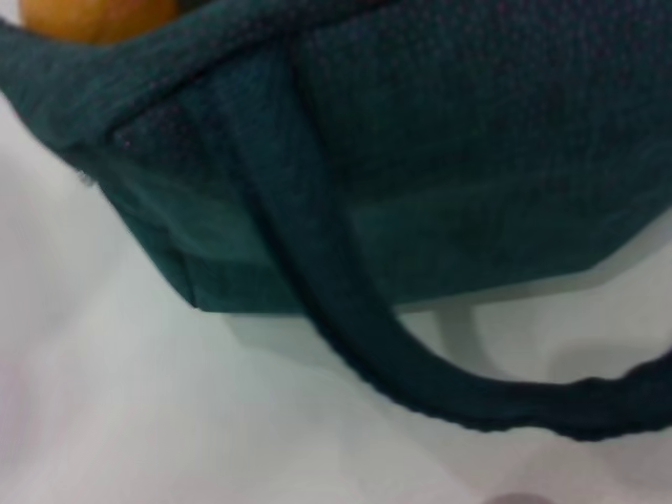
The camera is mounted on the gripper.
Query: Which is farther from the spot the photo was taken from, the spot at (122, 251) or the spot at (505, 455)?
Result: The spot at (122, 251)
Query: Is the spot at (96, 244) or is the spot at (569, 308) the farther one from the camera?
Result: The spot at (96, 244)
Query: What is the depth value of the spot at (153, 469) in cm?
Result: Roughly 25.9 cm
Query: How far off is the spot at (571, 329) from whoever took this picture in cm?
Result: Roughly 24.8 cm
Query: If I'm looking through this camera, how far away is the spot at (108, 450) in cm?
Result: Roughly 26.4 cm
